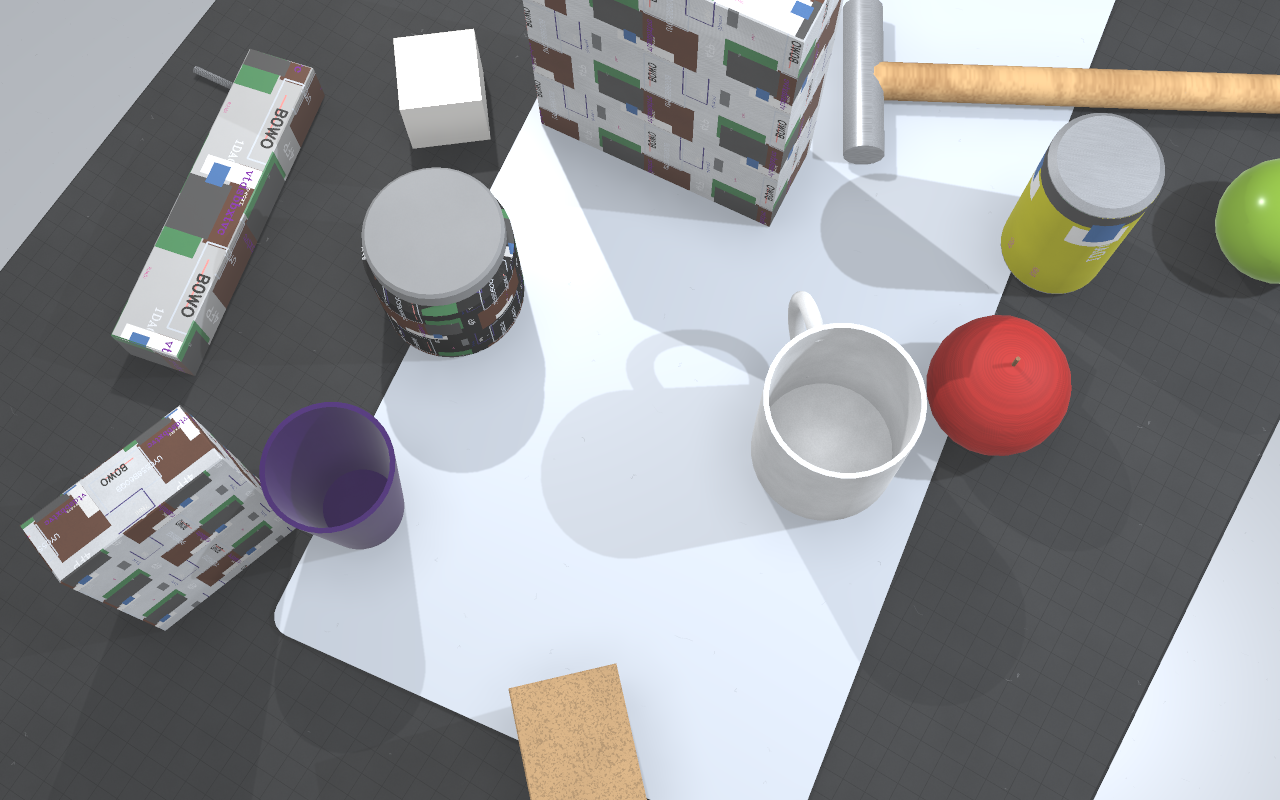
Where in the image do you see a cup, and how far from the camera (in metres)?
[334,475], 0.865 metres

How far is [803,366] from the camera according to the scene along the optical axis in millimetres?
846

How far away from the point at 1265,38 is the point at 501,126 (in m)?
0.52

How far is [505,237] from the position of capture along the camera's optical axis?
0.82 metres

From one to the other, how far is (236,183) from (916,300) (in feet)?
1.44

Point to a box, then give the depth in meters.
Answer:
(220, 213), 0.892 meters

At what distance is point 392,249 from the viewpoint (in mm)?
815

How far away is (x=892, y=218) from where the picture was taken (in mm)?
925

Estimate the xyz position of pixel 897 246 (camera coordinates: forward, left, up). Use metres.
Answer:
(0.919, -0.166, 0.099)

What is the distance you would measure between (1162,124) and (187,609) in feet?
2.29

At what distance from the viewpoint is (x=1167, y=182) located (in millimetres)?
934

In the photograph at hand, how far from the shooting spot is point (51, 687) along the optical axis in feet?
2.76

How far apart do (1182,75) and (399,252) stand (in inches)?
20.47

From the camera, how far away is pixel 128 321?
87.1cm

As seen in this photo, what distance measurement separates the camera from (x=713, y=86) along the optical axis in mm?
794

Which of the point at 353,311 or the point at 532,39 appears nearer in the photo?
the point at 532,39

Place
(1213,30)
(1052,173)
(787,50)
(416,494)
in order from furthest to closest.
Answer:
(1213,30)
(416,494)
(1052,173)
(787,50)

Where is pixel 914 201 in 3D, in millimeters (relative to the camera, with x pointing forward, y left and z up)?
(928, -179, 130)
